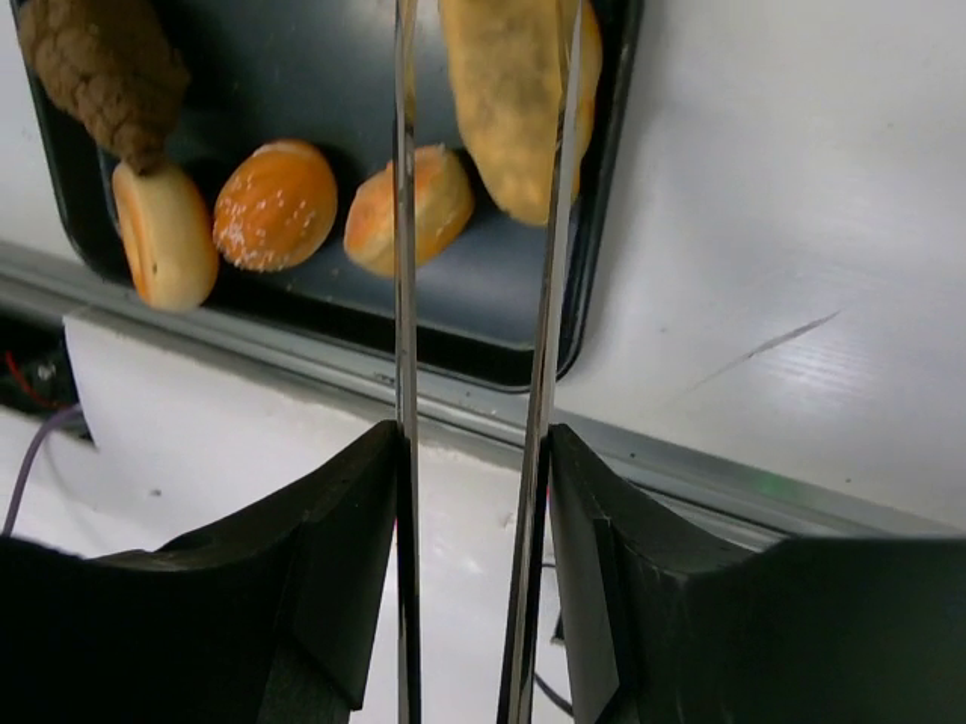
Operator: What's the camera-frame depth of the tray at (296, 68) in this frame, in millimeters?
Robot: 299
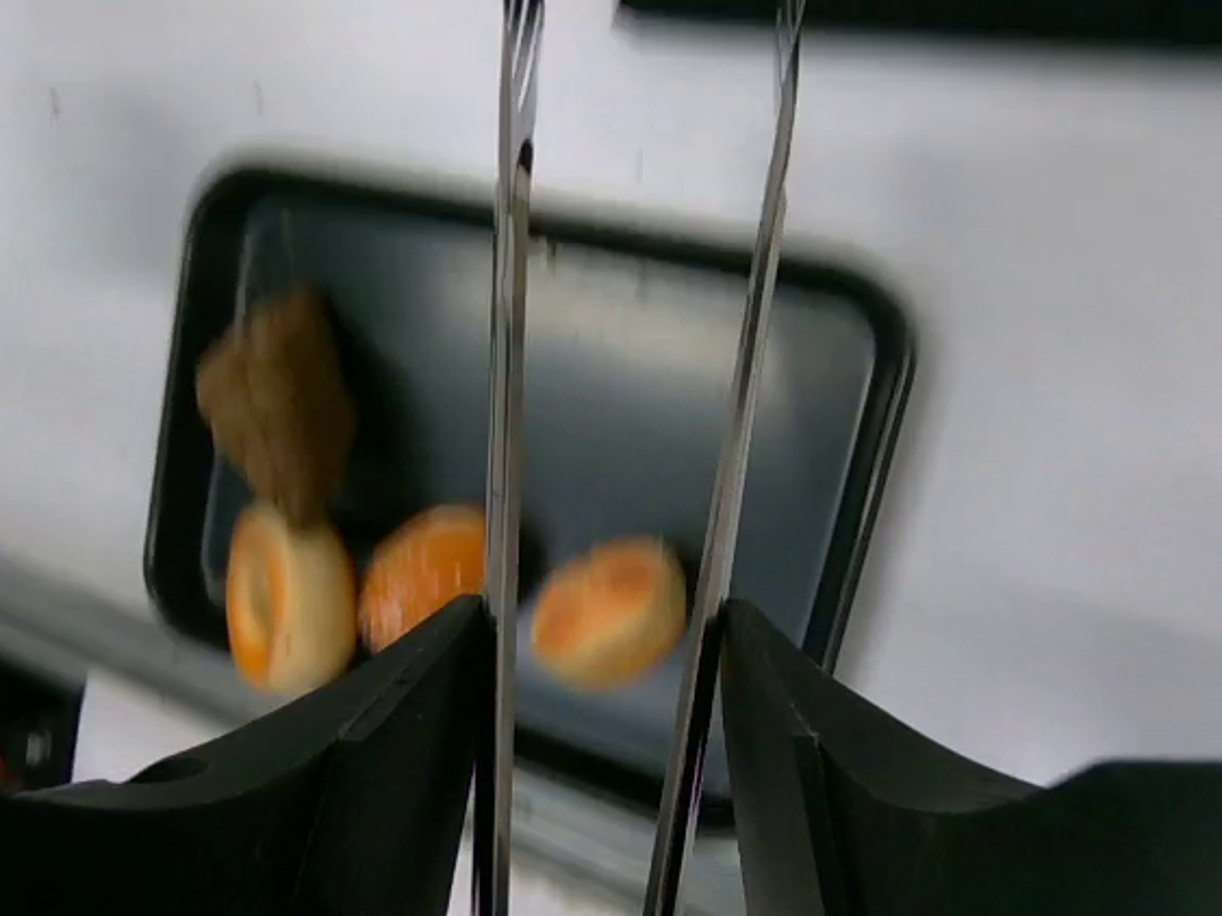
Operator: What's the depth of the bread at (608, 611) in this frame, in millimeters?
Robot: 316
